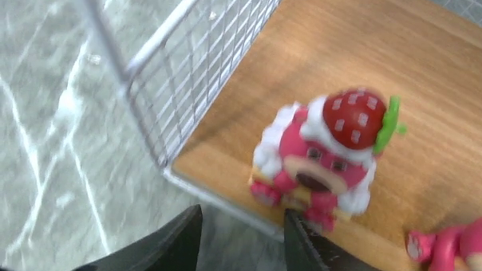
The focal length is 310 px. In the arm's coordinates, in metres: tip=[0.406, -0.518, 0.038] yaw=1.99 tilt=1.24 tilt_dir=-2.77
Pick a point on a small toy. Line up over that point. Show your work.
Small toy: pixel (481, 243)
Going straight down, the gripper lands at: (239, 220)
Offset right in the picture: about 0.090 m
Offset up in the picture: about -0.016 m
Picture right, in the arm's axes = (cos(yaw), sin(yaw)) = (cos(1.99), sin(1.99)) = (-0.407, 0.913)
Picture up, in the arm's axes = (-sin(yaw), cos(yaw)) = (-0.913, -0.407)
Move = offset right * picture right + offset up * picture up = 0.090 * (-0.407, 0.913) + (-0.016) * (-0.913, -0.407) = (-0.022, 0.089) m
Target = tip + move = (0.406, -0.518) + (-0.022, 0.089) = (0.384, -0.429) m
Distance to move = sqrt((-0.022)^2 + 0.089^2) = 0.092 m
Already lined up (within 0.02 m)? 0.092 >= 0.02, so no
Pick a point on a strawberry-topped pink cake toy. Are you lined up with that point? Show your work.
Strawberry-topped pink cake toy: pixel (316, 155)
Going straight down, the gripper lands at: (239, 220)
Offset right in the picture: about 0.021 m
Offset up in the picture: about 0.011 m
Picture right, in the arm's axes = (cos(yaw), sin(yaw)) = (cos(1.99), sin(1.99)) = (-0.407, 0.913)
Picture up, in the arm's axes = (-sin(yaw), cos(yaw)) = (-0.913, -0.407)
Move = offset right * picture right + offset up * picture up = 0.021 * (-0.407, 0.913) + 0.011 * (-0.913, -0.407) = (-0.019, 0.015) m
Target = tip + move = (0.406, -0.518) + (-0.019, 0.015) = (0.387, -0.503) m
Distance to move = sqrt((-0.019)^2 + 0.015^2) = 0.024 m
Lined up (within 0.02 m)? 0.024 >= 0.02, so no
